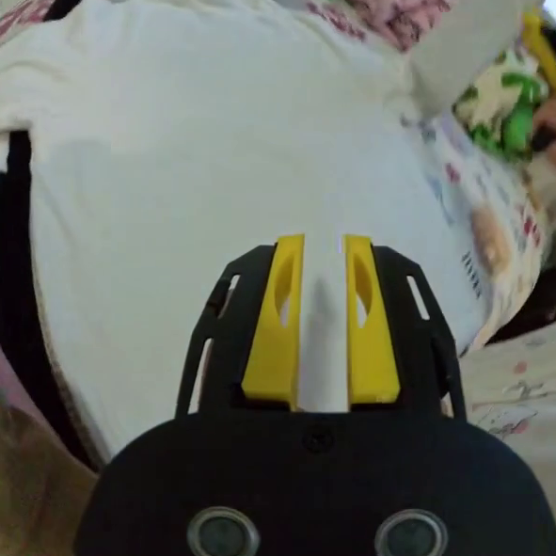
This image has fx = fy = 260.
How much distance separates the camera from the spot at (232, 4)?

The spot at (232, 4) sits about 30.0 centimetres away.

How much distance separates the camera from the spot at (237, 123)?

The spot at (237, 123) sits about 27.6 centimetres away.

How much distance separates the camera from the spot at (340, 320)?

The spot at (340, 320) sits about 27.7 centimetres away.

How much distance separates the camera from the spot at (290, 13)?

The spot at (290, 13) sits about 35.0 centimetres away.

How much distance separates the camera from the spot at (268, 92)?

The spot at (268, 92) sits about 30.0 centimetres away.

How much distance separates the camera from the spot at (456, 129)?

The spot at (456, 129) sits about 52.6 centimetres away.

